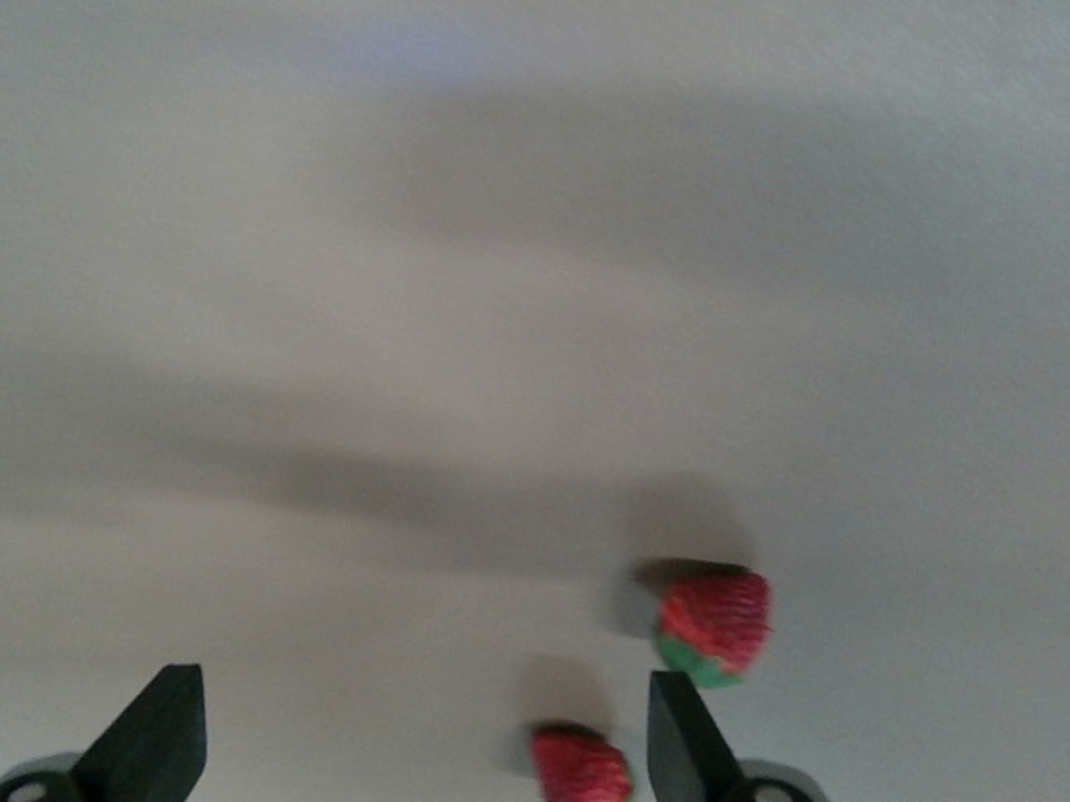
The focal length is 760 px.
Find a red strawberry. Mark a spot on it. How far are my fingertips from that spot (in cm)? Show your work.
Where the fingertips would meet: at (433, 683), depth: about 16.4 cm
Red strawberry: at (580, 767), depth: about 25.5 cm
Forward = object depth - fingertip depth = 25.5 - 16.4 = 9.1 cm
Right of the fingertips: about 4.4 cm
Down from the fingertips: about 6.2 cm
Straight-line distance = sqrt(forward^2 + right^2 + down^2) = sqrt(9.1^2 + 4.4^2 + 6.2^2) = 11.9 cm
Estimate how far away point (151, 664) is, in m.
0.25
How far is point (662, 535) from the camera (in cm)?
23.3
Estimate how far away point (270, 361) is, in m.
0.20
